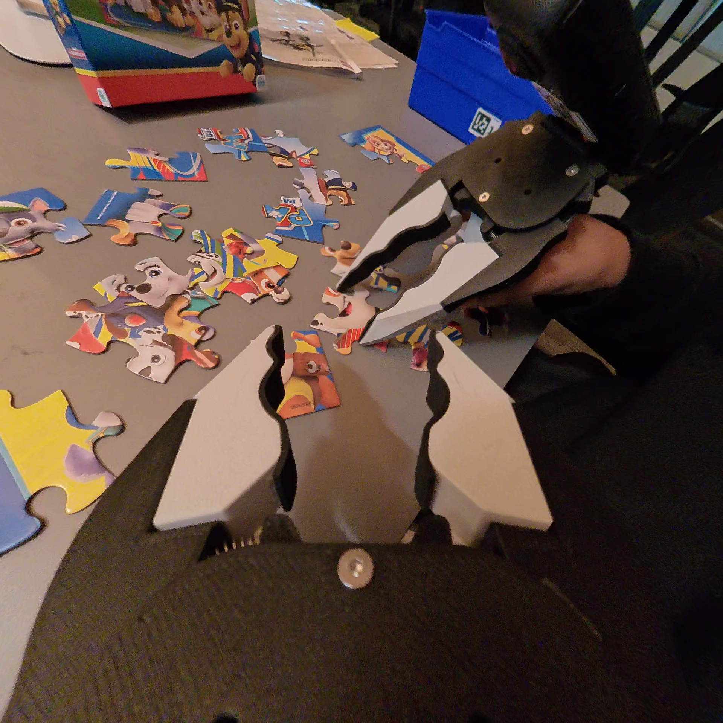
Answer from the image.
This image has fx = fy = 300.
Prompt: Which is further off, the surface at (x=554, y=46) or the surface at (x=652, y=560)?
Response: The surface at (x=652, y=560)

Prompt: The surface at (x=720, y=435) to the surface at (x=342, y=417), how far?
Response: 239 millimetres

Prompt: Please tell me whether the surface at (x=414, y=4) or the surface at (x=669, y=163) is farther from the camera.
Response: The surface at (x=414, y=4)

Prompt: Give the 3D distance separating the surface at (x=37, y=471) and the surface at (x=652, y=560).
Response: 304 millimetres

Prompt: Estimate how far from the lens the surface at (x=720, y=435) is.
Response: 191 millimetres

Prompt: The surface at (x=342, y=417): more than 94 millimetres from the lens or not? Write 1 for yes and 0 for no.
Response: 1

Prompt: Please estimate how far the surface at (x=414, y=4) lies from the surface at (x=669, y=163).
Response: 2184 millimetres

